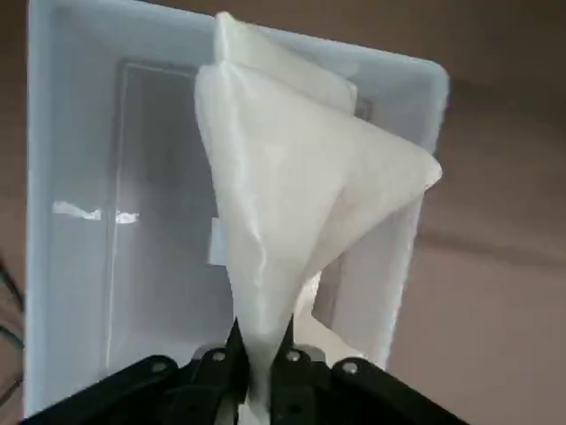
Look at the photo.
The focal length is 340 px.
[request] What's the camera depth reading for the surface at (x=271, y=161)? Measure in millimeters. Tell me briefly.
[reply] Along the camera's viewing axis, the surface at (x=271, y=161) is 133 millimetres out.
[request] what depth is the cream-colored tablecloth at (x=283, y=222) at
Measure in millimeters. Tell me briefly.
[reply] Relative to the camera, the cream-colored tablecloth at (x=283, y=222) sits at a depth of 132 millimetres.
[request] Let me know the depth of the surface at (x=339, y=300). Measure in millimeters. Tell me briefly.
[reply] Looking through the camera, the surface at (x=339, y=300) is about 338 millimetres away.
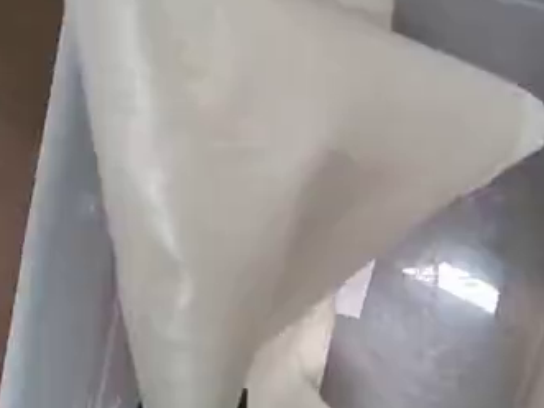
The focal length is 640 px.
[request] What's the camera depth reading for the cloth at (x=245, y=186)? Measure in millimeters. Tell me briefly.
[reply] Along the camera's viewing axis, the cloth at (x=245, y=186) is 128 millimetres out.
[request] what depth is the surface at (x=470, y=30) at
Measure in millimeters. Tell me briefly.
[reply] Relative to the camera, the surface at (x=470, y=30) sits at a depth of 299 millimetres.
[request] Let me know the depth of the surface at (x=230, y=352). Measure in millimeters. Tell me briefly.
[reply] Looking through the camera, the surface at (x=230, y=352) is about 123 millimetres away.
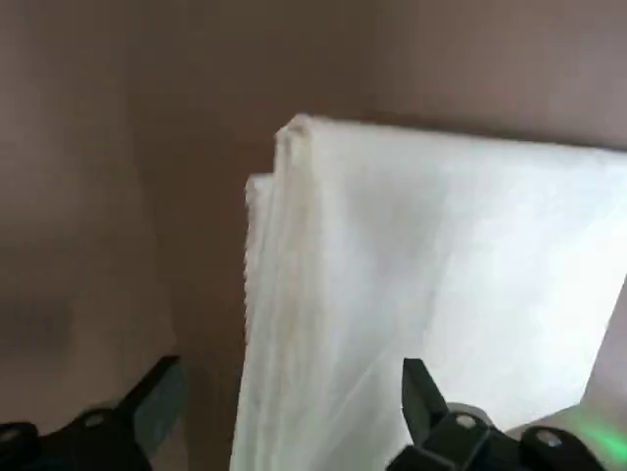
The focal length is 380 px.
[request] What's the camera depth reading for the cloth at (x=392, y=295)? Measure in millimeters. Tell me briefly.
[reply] Along the camera's viewing axis, the cloth at (x=392, y=295) is 214 millimetres out.
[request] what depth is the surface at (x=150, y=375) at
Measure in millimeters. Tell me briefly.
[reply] Relative to the camera, the surface at (x=150, y=375) sits at a depth of 123 millimetres.
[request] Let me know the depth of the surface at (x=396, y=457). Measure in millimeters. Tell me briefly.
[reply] Looking through the camera, the surface at (x=396, y=457) is about 76 millimetres away.
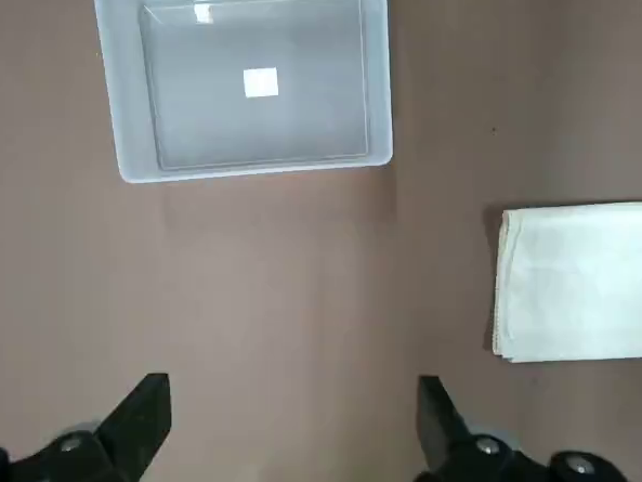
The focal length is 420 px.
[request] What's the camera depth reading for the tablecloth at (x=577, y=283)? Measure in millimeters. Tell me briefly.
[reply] Along the camera's viewing axis, the tablecloth at (x=577, y=283) is 625 millimetres out.
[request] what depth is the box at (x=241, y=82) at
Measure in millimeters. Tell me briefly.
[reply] Relative to the camera, the box at (x=241, y=82) sits at a depth of 574 millimetres.
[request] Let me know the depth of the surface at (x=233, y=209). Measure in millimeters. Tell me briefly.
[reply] Looking through the camera, the surface at (x=233, y=209) is about 601 millimetres away.
